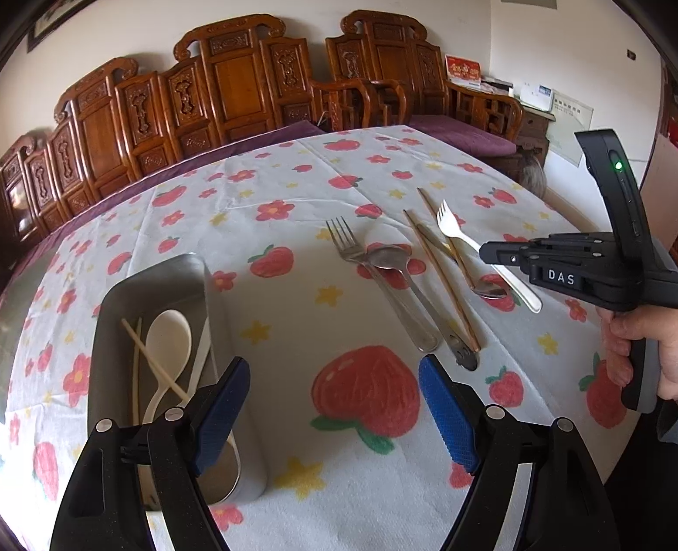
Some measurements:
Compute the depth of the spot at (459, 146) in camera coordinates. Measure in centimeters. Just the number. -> 83.8
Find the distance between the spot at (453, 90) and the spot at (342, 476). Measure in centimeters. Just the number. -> 171.3
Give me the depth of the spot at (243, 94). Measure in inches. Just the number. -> 37.4
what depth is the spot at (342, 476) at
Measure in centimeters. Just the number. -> 13.8
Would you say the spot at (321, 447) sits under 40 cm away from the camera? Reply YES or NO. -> YES
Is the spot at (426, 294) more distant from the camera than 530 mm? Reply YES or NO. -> NO
